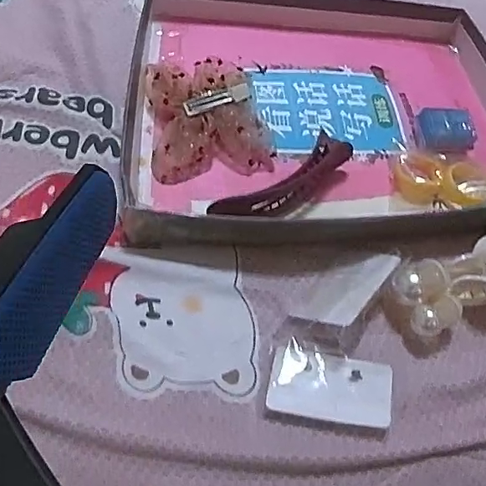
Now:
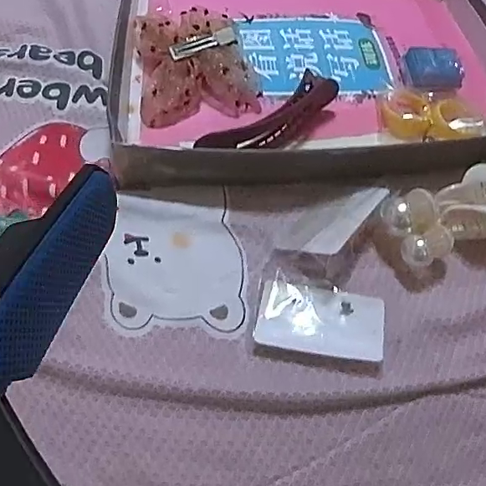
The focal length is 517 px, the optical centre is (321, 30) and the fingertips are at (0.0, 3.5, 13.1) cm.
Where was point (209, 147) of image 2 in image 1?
[223, 214]
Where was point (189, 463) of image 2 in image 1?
out of view
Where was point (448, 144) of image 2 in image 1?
[459, 212]
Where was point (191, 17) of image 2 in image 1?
[206, 69]
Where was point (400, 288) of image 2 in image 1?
[407, 354]
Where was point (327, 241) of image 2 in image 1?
[340, 311]
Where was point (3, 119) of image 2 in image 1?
[10, 165]
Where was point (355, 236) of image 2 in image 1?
[367, 306]
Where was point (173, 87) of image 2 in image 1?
[186, 143]
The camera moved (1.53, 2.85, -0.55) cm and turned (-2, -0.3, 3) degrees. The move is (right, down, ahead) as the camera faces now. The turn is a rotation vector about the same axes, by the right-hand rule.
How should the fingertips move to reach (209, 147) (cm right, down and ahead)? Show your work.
Same point in image 1: (223, 214)
Lens distortion: too large to triangulate
Depth ≈ 28.9 cm
Right of the camera ≈ -6.5 cm
Down from the camera ≈ 6.8 cm
Offset = (right, down, depth) − fingertips = (-6.5, 6.8, 28.9) − (0.0, 3.5, 13.1) = (-6.5, 3.3, 15.8) cm
Would the fingertips close on that exact spot? no
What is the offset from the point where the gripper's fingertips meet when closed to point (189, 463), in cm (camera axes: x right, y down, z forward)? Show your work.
Same point in image 1: out of view, so can't triangulate
Depth ≈ 16.1 cm
Right of the camera ≈ -5.8 cm
Down from the camera ≈ 19.0 cm
Offset = (right, down, depth) − fingertips = (-5.8, 19.0, 16.1) − (0.0, 3.5, 13.1) = (-5.8, 15.5, 3.0) cm
Would the fingertips close on that exact spot? no
